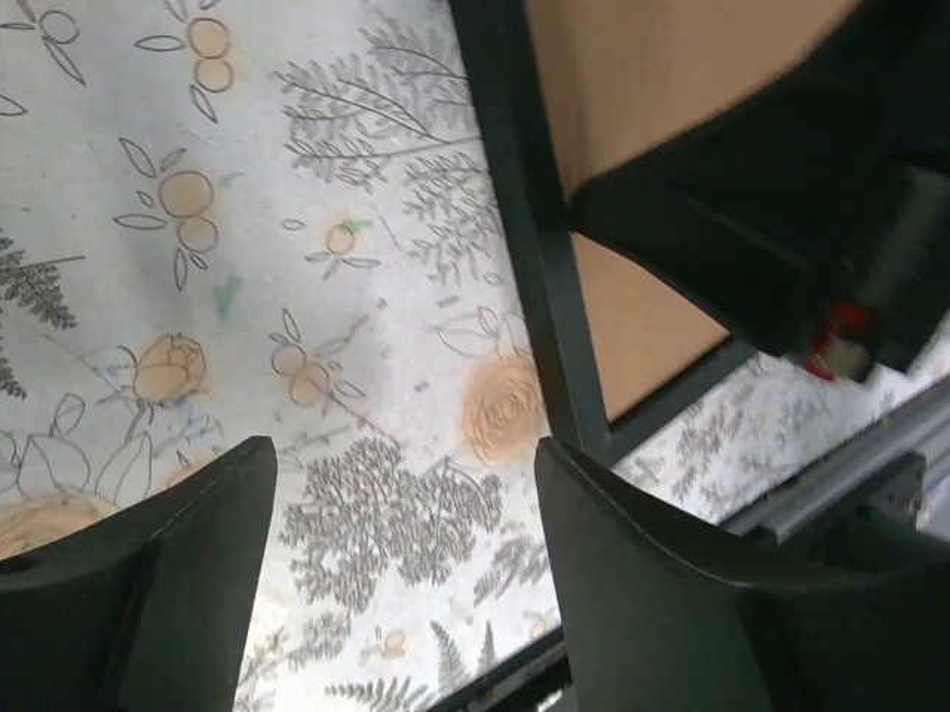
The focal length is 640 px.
Lateral offset direction of the plain brown board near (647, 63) relative to the TCP: left or right? Answer in a sentence.
=> Horizontally, the plain brown board is offset from the gripper to the right.
The plain brown board: how far in front of the fingers, along the direction the hand points in centimeters? Answer in a sentence.
=> Looking down the gripper's axis, the fingertips are behind the plain brown board by 13.4 centimeters.
